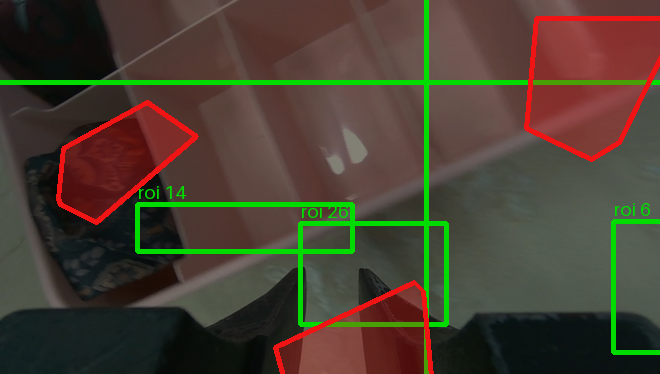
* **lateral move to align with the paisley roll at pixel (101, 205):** Left: 96 mm
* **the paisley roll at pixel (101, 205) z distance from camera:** 141 mm
